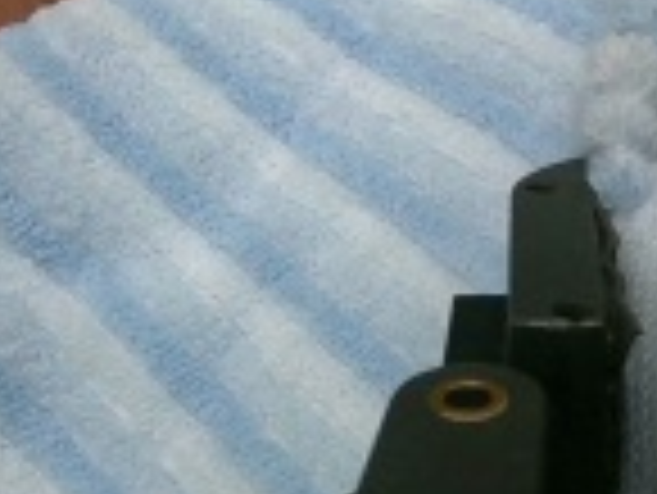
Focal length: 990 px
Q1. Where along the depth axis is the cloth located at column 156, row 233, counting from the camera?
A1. about 5.6 in

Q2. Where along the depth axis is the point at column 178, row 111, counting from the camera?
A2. about 6.3 in

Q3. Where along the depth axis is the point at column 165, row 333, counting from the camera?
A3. about 5.2 in

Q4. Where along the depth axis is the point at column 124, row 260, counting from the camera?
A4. about 5.5 in

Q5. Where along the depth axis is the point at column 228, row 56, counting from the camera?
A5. about 6.6 in

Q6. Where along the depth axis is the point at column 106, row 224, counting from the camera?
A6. about 5.7 in

